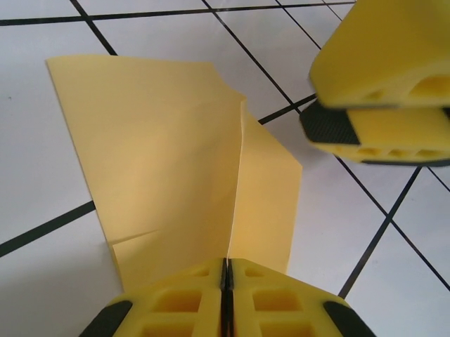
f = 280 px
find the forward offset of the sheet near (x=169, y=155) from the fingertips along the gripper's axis 54mm
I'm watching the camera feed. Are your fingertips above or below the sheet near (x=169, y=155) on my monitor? below
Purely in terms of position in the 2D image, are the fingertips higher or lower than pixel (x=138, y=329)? higher
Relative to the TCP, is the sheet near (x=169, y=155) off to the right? no
